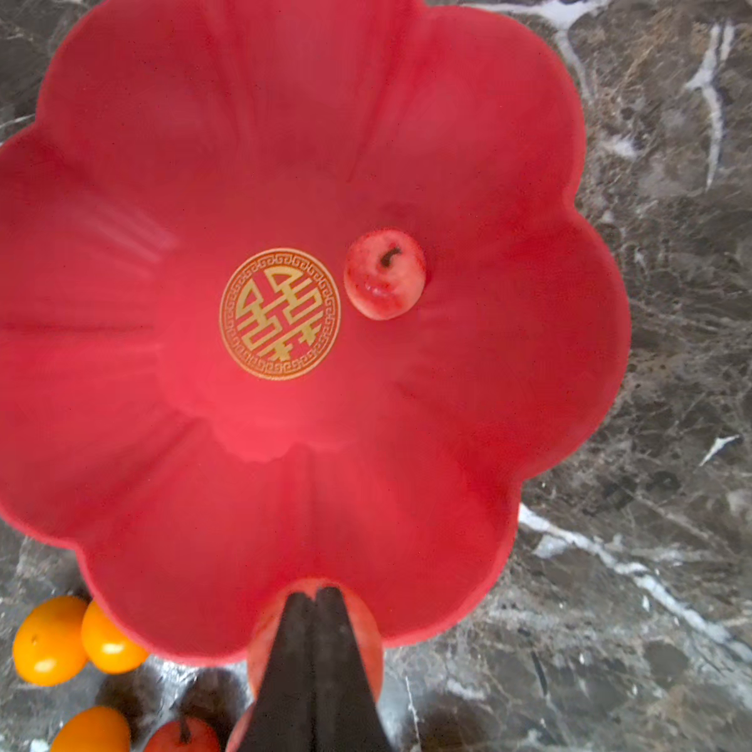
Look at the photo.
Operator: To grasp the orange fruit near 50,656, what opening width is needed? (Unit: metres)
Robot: 0.028m
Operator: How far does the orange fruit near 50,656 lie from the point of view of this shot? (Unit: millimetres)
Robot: 180mm
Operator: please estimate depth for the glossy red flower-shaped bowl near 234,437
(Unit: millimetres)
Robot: 202mm
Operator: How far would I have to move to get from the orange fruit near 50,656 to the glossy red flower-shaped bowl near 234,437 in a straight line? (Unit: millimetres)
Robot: 115mm
